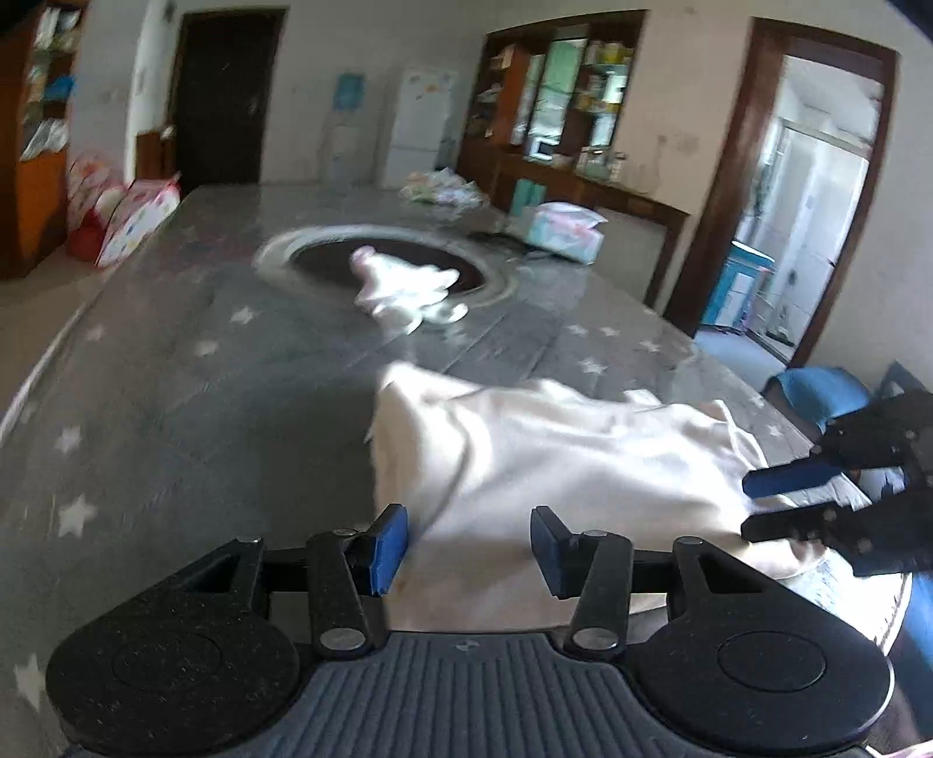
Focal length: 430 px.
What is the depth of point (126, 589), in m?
0.125
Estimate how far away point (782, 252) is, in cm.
291.3
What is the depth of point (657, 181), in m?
2.037
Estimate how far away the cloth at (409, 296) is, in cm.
38.1
